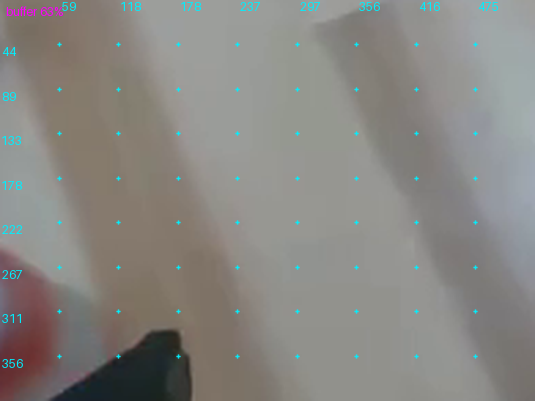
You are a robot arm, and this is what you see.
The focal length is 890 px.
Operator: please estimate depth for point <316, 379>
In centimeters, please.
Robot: 24.4 centimetres
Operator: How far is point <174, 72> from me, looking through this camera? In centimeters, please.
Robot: 27.5 centimetres
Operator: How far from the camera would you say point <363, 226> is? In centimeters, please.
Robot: 25.5 centimetres
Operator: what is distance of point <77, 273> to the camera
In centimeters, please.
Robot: 26.0 centimetres
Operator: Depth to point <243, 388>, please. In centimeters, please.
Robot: 24.5 centimetres
